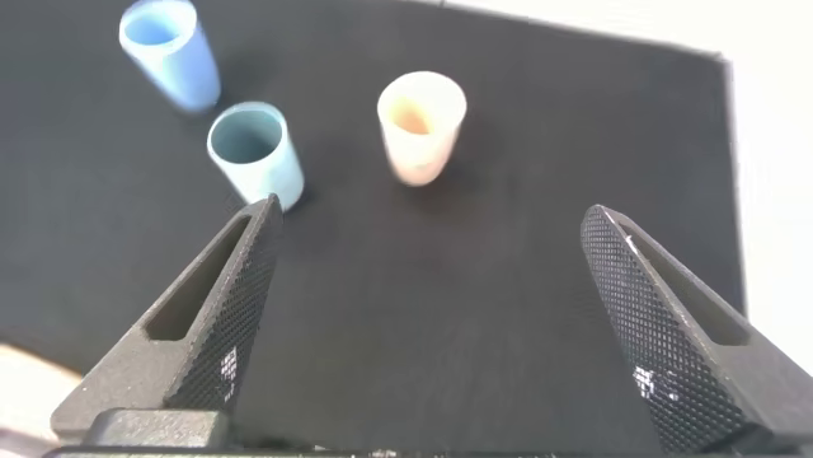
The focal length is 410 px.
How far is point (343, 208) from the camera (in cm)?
45.6
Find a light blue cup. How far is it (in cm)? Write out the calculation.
Location: (161, 38)
Opposite edges: (141, 67), (208, 42)
Size in pixels = sqrt((208 - 141)^2 + (67 - 42)^2) = 72 px
True size: about 7.5 cm
Depth = focal length * true size / size in pixels = 410 * 7.5 / 72 = 42.7 cm
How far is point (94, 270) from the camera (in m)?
0.425
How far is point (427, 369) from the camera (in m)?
0.385
